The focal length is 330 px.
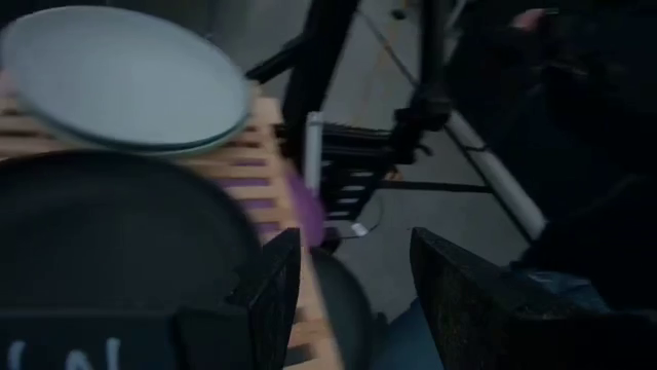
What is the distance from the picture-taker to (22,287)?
0.19m

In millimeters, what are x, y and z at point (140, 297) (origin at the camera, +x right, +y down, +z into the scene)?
(-120, 69, 208)

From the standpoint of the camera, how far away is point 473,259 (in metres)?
0.08

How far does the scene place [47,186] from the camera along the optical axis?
21.7 cm

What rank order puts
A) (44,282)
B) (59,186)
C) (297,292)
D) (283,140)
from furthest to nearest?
1. (283,140)
2. (59,186)
3. (44,282)
4. (297,292)

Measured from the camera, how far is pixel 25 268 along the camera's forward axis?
0.19 metres

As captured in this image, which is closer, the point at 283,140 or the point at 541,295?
the point at 541,295

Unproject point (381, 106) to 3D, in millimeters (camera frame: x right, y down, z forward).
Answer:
(359, -583, 2372)

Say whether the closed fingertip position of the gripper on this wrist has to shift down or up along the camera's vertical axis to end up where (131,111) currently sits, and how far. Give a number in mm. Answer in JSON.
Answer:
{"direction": "up", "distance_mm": 83}

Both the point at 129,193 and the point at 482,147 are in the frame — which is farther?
the point at 482,147

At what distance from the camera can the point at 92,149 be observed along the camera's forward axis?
23.9cm

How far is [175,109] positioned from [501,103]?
105.23 inches

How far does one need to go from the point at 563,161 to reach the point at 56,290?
2575 mm

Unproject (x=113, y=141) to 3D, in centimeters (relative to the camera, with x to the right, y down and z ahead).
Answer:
(-16.5, -3.6, 25.0)

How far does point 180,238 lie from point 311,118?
1.162 ft

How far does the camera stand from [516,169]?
2.42m

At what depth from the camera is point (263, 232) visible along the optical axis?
29.1cm

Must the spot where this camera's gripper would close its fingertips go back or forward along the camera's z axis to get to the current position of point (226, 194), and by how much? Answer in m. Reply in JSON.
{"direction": "forward", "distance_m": 0.144}

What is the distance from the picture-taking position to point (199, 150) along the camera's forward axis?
0.940ft

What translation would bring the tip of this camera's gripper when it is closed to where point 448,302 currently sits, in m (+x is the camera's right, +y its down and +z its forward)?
(0.019, 0.009, -0.029)

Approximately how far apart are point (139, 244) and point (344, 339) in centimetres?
26.9

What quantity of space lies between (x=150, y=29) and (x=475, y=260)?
395mm

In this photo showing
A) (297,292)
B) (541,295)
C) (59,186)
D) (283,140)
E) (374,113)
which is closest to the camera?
(541,295)

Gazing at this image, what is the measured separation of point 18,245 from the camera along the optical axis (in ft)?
0.65

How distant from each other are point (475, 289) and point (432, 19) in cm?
64.5

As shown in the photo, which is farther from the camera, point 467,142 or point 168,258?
point 467,142

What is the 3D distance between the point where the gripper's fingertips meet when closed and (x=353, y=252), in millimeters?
1475
